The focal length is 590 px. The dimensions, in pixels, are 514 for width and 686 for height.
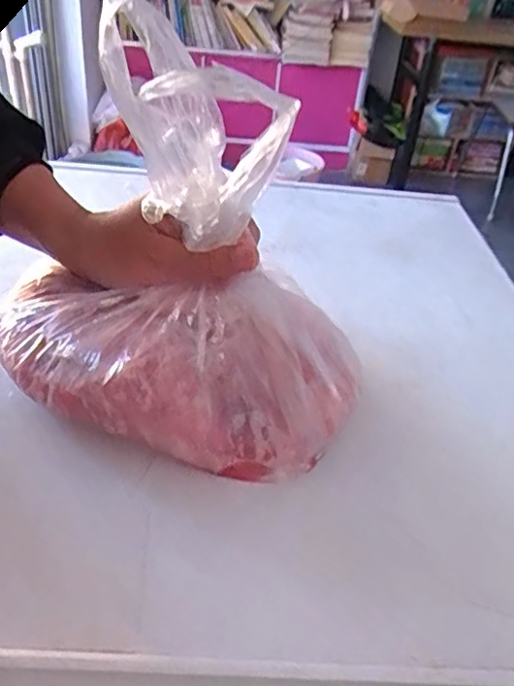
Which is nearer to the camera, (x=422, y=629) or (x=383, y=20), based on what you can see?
(x=422, y=629)

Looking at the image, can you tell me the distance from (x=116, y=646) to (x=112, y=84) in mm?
228

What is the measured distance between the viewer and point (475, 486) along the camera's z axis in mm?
318

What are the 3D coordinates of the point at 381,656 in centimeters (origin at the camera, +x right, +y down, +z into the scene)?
(5.2, 13.1, 24.9)

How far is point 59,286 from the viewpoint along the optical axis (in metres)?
0.35

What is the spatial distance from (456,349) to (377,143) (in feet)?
6.11

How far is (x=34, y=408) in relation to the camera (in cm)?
33.9

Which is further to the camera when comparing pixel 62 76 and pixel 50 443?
pixel 62 76

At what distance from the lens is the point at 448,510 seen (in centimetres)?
30.6

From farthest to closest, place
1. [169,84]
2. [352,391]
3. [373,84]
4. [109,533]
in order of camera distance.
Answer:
1. [373,84]
2. [352,391]
3. [109,533]
4. [169,84]

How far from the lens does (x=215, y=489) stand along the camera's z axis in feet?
1.01

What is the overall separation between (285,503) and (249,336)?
0.09 metres

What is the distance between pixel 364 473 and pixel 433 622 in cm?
8.5

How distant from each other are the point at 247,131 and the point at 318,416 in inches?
5.63

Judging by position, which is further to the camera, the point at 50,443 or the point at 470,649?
the point at 50,443

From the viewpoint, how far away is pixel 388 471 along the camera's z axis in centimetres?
32.8

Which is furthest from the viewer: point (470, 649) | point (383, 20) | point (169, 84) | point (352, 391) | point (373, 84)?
point (373, 84)

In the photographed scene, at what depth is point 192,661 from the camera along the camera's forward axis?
0.791ft

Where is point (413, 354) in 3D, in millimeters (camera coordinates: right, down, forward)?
(114, 8, 427)

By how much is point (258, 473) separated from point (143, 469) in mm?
62

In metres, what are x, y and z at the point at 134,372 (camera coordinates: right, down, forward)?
(-0.060, 0.014, 0.287)

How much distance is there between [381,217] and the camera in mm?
589

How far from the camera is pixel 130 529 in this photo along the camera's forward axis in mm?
284
